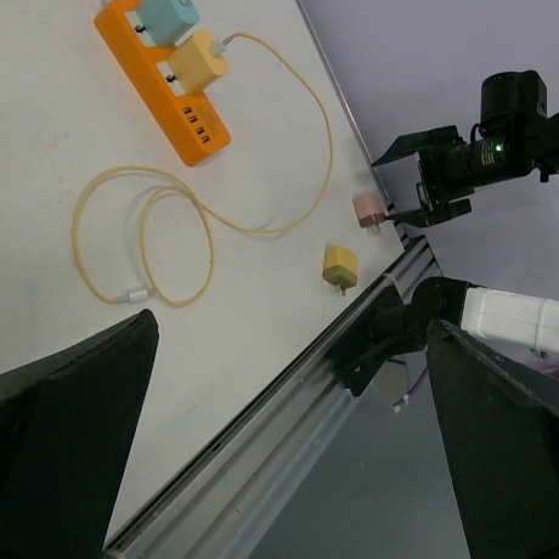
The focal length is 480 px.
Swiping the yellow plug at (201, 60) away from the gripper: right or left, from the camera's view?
left
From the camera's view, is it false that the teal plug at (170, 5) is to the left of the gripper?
no
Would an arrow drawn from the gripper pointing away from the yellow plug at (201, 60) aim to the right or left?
right
